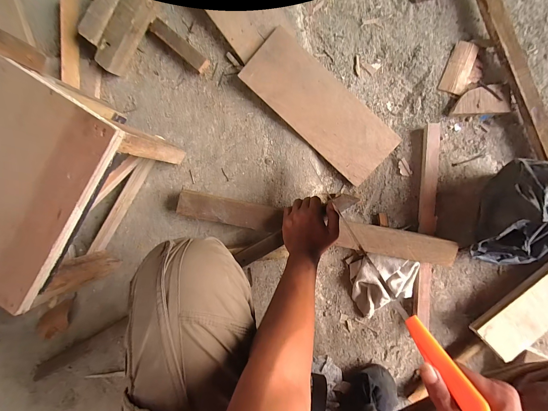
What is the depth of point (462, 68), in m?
0.502
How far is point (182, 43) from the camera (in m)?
0.520
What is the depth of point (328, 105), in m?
0.514
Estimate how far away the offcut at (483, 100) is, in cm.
50.9
